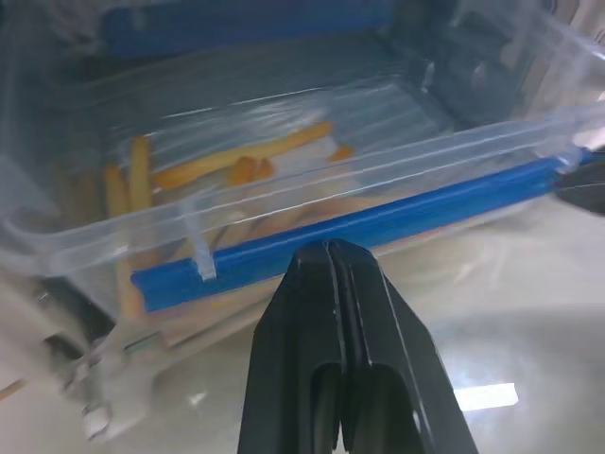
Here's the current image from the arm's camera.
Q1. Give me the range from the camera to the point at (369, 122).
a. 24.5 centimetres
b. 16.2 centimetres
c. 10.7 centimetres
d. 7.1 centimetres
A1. a

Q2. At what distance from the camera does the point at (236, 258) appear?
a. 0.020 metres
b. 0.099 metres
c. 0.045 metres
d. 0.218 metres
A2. b

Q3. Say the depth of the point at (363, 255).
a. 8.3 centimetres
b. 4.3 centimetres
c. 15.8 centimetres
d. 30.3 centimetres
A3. a

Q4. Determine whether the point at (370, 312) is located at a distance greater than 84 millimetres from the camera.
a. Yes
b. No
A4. b

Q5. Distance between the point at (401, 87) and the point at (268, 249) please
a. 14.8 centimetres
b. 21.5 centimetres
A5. b

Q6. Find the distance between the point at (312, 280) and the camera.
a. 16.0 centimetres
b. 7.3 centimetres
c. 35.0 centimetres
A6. b

